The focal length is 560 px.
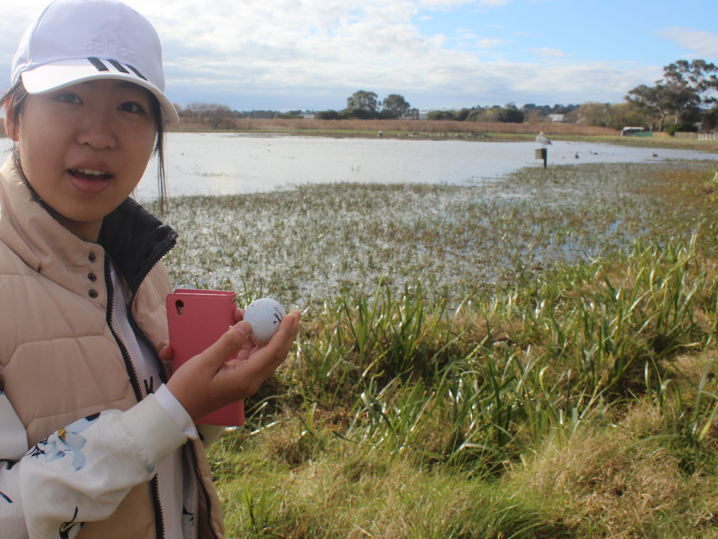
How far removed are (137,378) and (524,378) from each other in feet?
9.30

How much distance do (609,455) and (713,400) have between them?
1252mm

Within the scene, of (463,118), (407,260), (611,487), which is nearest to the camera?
(611,487)

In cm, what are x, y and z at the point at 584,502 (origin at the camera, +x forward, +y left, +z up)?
(241, -90, -94)

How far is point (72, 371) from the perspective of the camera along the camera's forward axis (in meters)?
0.96

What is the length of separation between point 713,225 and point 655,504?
31.3 feet

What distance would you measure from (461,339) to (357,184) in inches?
484

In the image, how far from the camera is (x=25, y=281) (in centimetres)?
94

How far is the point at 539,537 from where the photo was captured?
2291 mm

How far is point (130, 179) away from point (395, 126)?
60889 mm

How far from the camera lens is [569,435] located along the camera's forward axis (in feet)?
9.83

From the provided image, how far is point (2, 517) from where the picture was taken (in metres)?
0.80

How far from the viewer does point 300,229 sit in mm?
10116

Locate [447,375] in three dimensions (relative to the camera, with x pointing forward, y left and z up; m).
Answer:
(3.93, -0.59, -0.71)

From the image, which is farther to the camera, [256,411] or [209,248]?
[209,248]

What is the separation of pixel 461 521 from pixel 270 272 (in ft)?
18.2

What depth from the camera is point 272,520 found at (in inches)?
87.9

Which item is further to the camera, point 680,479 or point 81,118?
point 680,479

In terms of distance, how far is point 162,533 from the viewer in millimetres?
1100

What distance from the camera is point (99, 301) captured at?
1.08 m

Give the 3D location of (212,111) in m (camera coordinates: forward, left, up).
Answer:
(53.16, 14.38, 15.46)

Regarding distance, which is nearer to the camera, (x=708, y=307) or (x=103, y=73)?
(x=103, y=73)

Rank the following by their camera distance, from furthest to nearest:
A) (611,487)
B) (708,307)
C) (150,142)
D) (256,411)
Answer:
(708,307) > (256,411) > (611,487) > (150,142)
